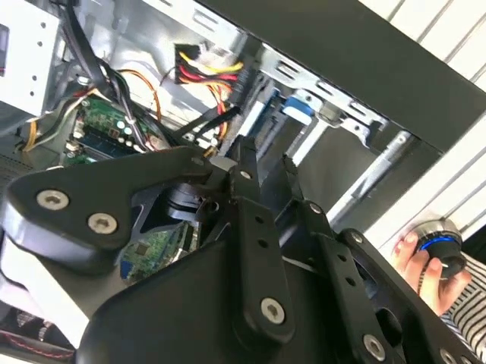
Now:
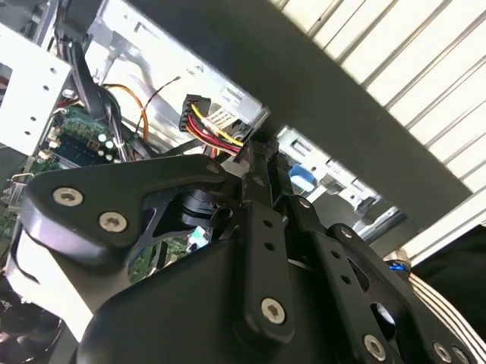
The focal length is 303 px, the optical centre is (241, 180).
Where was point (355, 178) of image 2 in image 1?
[354, 99]
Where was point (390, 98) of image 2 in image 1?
hidden
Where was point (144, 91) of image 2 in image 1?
[155, 75]
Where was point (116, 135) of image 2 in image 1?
[127, 112]
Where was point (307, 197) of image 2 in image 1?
[310, 135]
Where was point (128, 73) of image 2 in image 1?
[137, 59]
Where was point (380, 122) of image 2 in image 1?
[365, 25]
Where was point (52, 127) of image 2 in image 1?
[77, 121]
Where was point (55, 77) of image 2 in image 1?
[47, 32]
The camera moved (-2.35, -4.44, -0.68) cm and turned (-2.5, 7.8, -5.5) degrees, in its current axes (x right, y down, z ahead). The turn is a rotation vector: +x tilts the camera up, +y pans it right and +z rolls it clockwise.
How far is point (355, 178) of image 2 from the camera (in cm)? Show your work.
Match in image 1: (354, 99)
Lens distortion: small
Corrected for the turn = (354, 99) rotated by (2.5, -7.8, 5.5) degrees = (318, 97)
Shift in y = 97 - 178 = -81 px
Pixels from centre = 97 - 180 = -83 px
Depth = (focal length * move down - pixels from centre * move ahead) / shift = (303 * (-4.44) - (-83) * (-0.68)) / (-81) = (-1345.32 - 56.44) / (-81) = -1401.76 / (-81) = 17.3 cm
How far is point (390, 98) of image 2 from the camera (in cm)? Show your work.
Match in image 1: hidden, so can't triangulate
Depth ~ 32.5 cm
